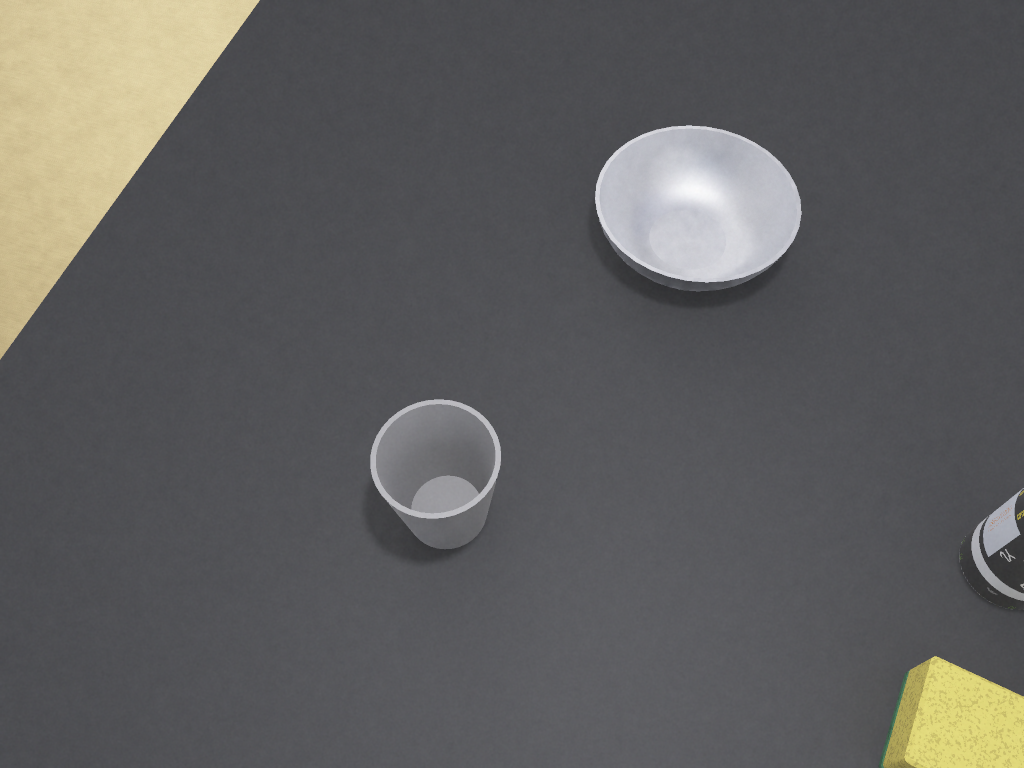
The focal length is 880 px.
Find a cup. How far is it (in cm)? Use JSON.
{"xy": [438, 470], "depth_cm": 55.3}
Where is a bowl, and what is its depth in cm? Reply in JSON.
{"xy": [697, 207], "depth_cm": 66.5}
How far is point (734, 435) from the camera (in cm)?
57.4
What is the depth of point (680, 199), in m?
0.668
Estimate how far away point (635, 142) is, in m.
0.641
